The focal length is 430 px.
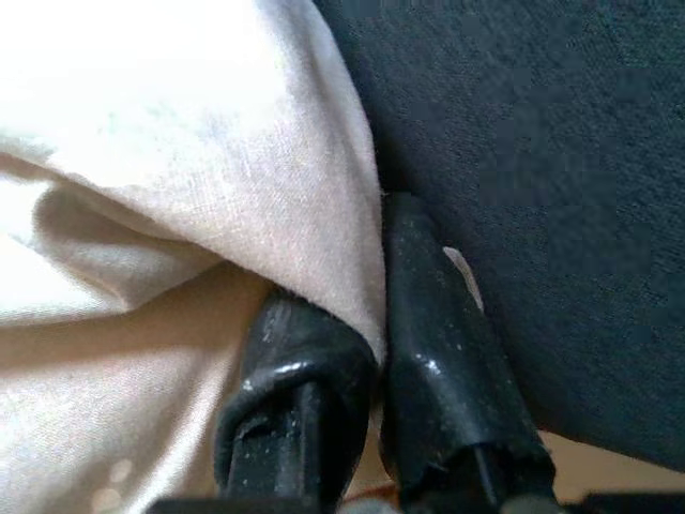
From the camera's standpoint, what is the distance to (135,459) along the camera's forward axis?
0.080m

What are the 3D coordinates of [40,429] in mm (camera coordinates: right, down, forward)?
(-52, 31, 75)

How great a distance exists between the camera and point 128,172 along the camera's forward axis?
5.4 cm

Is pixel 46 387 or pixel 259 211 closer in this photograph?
pixel 259 211

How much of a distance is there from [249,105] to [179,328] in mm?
42

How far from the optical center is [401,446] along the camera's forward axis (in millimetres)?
56

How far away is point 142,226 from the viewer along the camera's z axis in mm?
60

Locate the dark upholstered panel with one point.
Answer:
(534,161)

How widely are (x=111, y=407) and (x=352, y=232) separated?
5.5 centimetres

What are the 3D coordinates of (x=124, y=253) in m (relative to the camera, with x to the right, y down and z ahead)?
(-0.031, 0.000, 0.062)

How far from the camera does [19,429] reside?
0.243 ft

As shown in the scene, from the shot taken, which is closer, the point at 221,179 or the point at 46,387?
the point at 221,179

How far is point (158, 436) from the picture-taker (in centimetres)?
8.0

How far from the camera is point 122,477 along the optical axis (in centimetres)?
8.0

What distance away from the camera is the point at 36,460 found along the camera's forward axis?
0.074m

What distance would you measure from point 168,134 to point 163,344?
4.0cm
